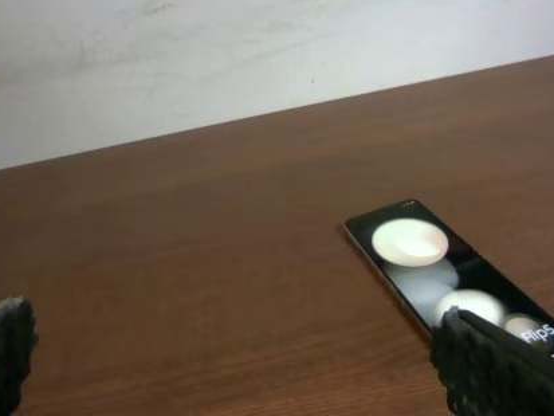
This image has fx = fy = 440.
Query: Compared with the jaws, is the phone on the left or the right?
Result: right
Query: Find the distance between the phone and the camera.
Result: about 30.8 centimetres
